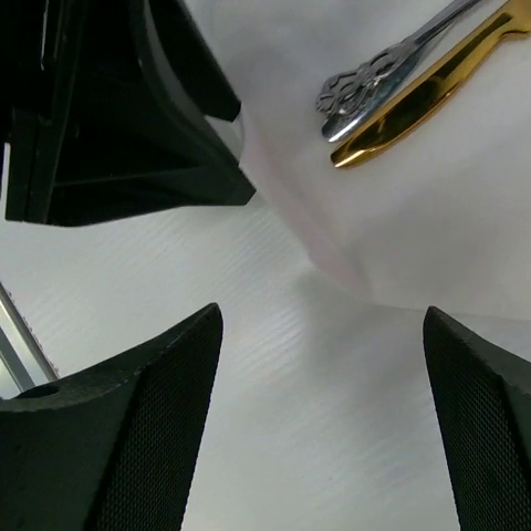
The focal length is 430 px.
If you stood in front of the camera, facing it, which way, left or right, would you turn your head to look straight at the golden handle located at (x=424, y=96)?
Answer: left
Suppose the image is mirrored across its vertical midline. Is the golden handle located at (x=424, y=96) then right or left of centre?
Answer: left
